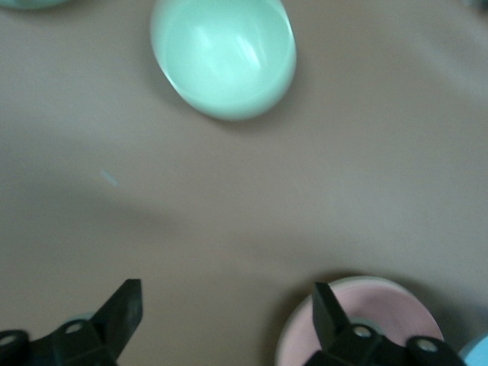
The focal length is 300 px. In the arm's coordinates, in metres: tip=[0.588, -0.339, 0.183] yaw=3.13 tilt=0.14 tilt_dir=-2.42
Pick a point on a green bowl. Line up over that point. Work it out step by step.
Green bowl: pixel (223, 53)
Where the gripper would land: (222, 240)
Error right in the picture: about 0.006 m
Error up in the picture: about 0.210 m
Picture right, in the arm's axes = (cos(yaw), sin(yaw)) = (cos(3.13), sin(3.13)) = (-1.000, 0.012)
Picture up, in the arm's axes = (-sin(yaw), cos(yaw)) = (-0.012, -1.000)
Move = error right * picture right + error up * picture up = 0.006 * (-1.000, 0.012) + 0.210 * (-0.012, -1.000) = (-0.009, -0.210) m
New position = tip + move = (0.588, -0.339) + (-0.009, -0.210) = (0.579, -0.549) m
Length of the move = sqrt((-0.009)^2 + (-0.210)^2) = 0.210 m
Lined up to begin with (within 0.02 m)? 0.210 >= 0.02, so no
